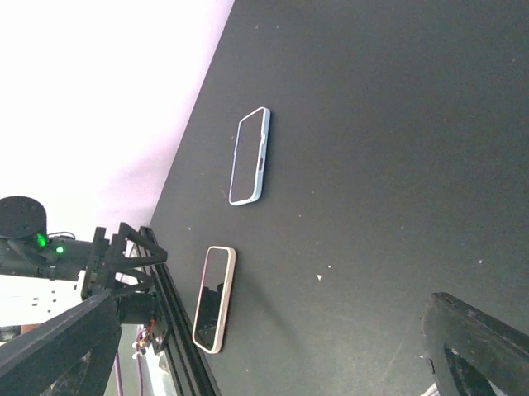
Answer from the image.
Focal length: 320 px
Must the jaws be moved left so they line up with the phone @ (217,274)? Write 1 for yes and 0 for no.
1
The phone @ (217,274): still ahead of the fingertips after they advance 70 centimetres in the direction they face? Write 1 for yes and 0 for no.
0
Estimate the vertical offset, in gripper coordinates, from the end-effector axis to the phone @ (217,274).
24.5 centimetres down
